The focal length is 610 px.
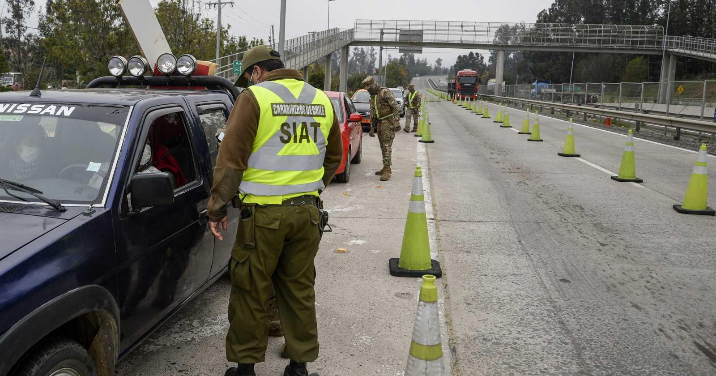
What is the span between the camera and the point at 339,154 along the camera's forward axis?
392cm

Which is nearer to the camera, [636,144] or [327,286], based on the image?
[327,286]

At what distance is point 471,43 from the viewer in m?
68.3

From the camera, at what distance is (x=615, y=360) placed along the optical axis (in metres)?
4.05

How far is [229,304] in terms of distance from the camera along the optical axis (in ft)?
11.4

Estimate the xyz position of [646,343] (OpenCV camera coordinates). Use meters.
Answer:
(2.05, 1.11, 4.31)

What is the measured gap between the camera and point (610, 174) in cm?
1201

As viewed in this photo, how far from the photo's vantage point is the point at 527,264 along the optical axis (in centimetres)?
617

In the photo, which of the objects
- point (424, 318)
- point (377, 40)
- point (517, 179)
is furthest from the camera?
point (377, 40)

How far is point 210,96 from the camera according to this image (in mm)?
4727

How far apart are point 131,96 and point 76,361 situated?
5.79 ft

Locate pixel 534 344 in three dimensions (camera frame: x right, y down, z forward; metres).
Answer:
(1.25, 1.11, 4.30)

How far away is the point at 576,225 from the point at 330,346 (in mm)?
4730

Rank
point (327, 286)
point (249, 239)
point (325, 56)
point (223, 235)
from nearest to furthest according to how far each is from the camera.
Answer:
point (249, 239)
point (223, 235)
point (327, 286)
point (325, 56)

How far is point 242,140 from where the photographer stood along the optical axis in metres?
3.27

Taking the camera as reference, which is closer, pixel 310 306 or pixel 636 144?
pixel 310 306

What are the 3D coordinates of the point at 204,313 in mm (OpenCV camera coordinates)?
(-1203, 978, 4742)

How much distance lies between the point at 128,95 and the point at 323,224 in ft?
4.94

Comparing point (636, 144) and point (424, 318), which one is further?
point (636, 144)

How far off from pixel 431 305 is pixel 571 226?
217 inches

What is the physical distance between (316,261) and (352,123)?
20.0ft

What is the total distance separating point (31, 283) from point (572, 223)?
6.89m

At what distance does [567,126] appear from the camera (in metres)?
26.3
